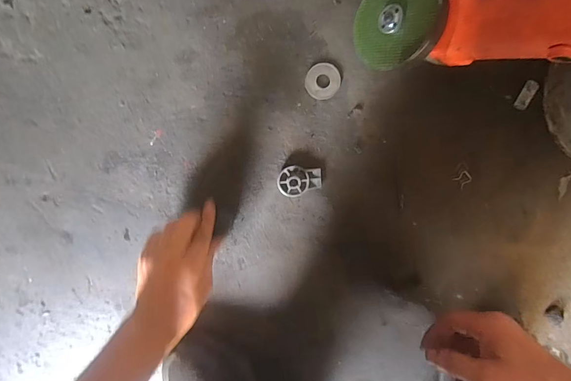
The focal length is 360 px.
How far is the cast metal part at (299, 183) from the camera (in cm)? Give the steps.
Endpoints: (276, 181), (322, 181)
True size ≈ 5.8 cm
Size in the image = 322 − 276 = 46 px
Depth = focal length × true size ÷ size in the image = 360 × 5.8 ÷ 46 = 45.4 cm
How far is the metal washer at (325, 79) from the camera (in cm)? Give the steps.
Endpoints: (323, 61), (323, 101)
True size ≈ 4.8 cm
Size in the image = 101 − 61 = 40 px
Depth = focal length × true size ÷ size in the image = 360 × 4.8 ÷ 40 = 43.2 cm
